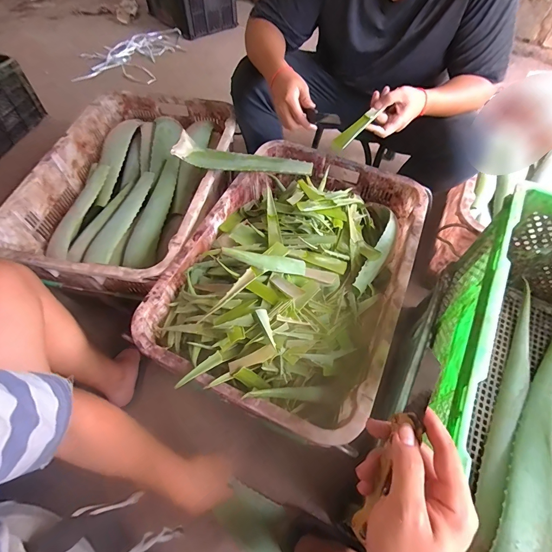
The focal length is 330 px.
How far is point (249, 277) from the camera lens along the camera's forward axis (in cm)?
64.6

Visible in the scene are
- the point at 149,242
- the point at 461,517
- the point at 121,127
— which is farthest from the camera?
the point at 121,127

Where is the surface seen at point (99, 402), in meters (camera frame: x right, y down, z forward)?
(-0.245, 0.175, 0.461)

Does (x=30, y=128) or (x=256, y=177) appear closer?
(x=256, y=177)

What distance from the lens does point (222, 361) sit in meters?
0.613

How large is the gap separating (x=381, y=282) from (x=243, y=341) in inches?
14.19

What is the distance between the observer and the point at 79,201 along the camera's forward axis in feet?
3.129

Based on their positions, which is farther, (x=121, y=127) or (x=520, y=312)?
(x=121, y=127)

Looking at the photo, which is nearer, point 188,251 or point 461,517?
point 461,517

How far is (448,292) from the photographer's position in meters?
0.754

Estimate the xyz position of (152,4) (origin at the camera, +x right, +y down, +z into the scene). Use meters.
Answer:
(-0.852, -1.872, 2.137)

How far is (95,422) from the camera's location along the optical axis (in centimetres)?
44.8

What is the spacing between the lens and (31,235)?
0.884 m

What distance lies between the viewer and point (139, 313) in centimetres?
65.1

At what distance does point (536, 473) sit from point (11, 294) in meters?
0.918

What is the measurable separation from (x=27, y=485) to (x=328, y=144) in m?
1.414

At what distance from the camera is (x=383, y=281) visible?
0.773m

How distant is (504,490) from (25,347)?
82.4 cm

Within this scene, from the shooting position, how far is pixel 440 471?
26.1cm

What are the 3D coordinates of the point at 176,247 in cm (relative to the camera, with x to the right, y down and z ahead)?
(-22.8, -6.6, 74.2)

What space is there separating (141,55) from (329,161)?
1.706 meters

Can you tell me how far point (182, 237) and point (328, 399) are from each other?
1.553 ft

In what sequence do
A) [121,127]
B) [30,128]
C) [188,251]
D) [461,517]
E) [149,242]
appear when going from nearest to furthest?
[461,517] < [188,251] < [149,242] < [121,127] < [30,128]
